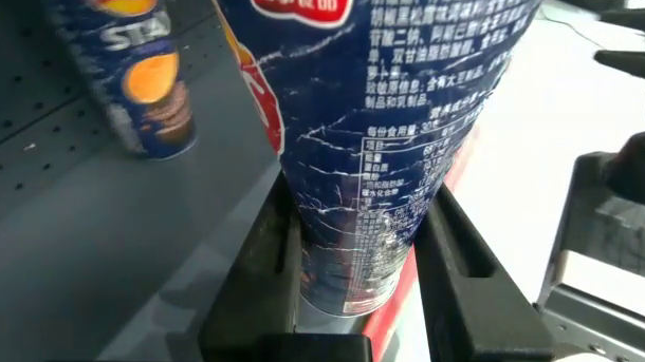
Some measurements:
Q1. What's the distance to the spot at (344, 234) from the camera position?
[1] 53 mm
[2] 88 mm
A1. [2]

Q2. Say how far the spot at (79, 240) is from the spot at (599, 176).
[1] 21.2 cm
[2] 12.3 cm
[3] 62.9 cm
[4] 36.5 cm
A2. [3]

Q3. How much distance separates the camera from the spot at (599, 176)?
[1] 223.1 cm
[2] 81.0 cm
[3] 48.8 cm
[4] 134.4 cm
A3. [3]

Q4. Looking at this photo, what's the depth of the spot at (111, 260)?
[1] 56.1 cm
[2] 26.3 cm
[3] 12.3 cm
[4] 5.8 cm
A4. [2]

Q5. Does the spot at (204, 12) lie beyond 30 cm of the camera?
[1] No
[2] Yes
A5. [2]

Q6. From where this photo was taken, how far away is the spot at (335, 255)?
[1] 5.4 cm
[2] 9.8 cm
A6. [2]

